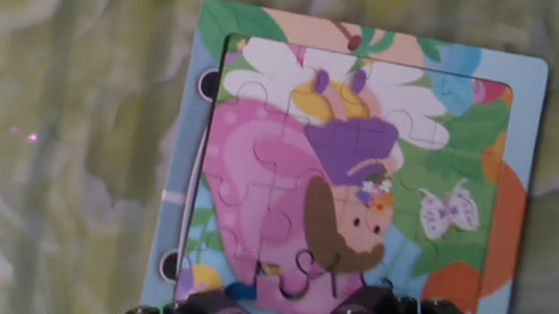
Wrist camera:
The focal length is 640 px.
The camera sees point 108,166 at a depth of 271 mm.
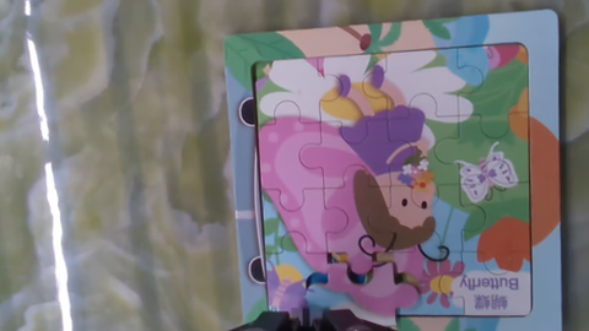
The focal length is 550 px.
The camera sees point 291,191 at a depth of 262 mm.
